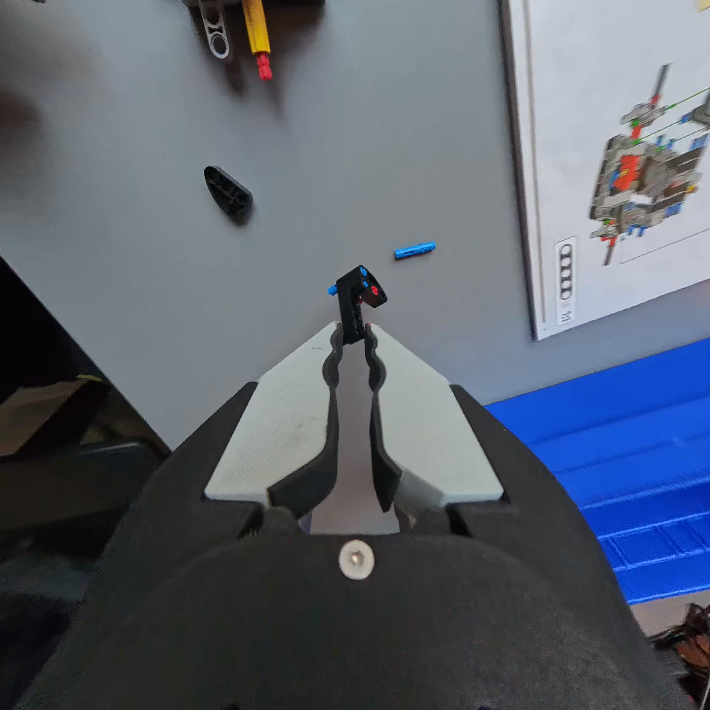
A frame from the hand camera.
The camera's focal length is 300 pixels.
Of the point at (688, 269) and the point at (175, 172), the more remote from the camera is the point at (688, 269).
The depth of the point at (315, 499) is 7.2 cm.
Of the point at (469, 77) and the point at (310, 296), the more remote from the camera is the point at (310, 296).
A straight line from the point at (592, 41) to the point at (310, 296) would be 17.8 cm long.
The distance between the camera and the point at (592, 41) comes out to 13.1 cm.
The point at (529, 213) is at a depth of 16.9 cm.
